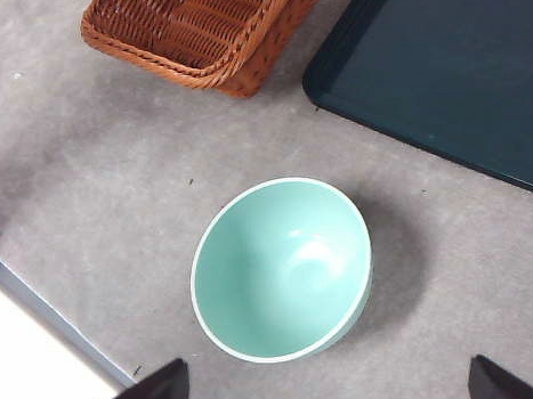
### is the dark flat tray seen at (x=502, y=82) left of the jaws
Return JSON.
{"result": false}

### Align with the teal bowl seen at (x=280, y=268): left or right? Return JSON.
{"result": "left"}

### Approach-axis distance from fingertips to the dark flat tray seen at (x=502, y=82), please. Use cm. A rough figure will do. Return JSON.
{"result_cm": 28}

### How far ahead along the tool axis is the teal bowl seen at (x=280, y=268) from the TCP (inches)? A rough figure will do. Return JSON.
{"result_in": 9}

